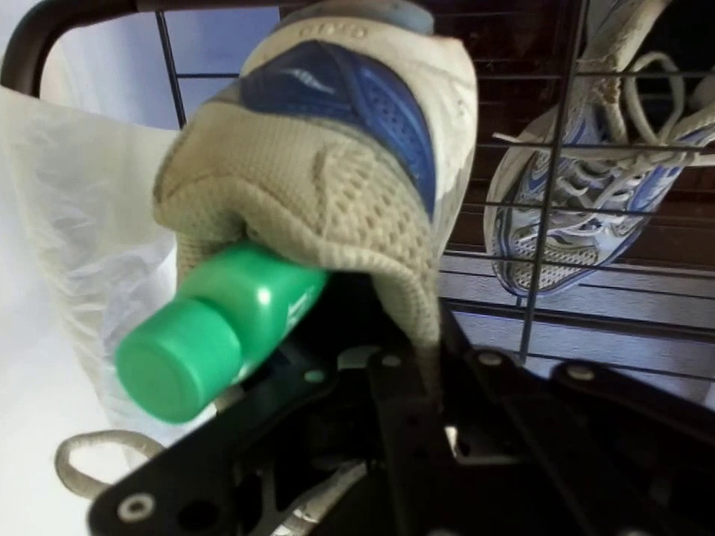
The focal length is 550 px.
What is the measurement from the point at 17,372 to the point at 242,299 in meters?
0.615

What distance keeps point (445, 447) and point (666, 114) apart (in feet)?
0.915

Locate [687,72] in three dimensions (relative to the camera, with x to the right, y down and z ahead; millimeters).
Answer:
(167, -100, 294)

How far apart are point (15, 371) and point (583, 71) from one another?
628 millimetres

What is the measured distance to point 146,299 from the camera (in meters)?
0.264

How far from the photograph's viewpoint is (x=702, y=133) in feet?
0.995

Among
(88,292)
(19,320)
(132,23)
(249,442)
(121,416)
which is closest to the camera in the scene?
(249,442)

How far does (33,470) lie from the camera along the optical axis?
0.643 m

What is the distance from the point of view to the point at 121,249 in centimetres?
24.3

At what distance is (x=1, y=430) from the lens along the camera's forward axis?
0.589m

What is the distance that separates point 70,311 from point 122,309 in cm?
2.3

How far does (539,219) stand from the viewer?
1.247 ft

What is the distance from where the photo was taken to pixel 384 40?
161 millimetres

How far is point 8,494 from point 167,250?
547 mm

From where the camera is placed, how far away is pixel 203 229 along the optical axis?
12.7 cm

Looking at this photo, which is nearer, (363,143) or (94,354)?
(363,143)

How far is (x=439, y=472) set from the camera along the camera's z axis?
0.280 ft

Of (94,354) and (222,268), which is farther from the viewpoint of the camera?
(94,354)

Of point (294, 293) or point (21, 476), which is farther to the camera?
point (21, 476)

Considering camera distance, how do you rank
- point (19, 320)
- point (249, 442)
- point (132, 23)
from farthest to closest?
point (132, 23)
point (19, 320)
point (249, 442)

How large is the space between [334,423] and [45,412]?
665mm

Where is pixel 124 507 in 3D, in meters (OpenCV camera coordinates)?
(-0.036, 0.037, 0.081)

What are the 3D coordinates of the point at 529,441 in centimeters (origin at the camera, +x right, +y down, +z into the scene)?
(2.9, 2.9, 9.4)
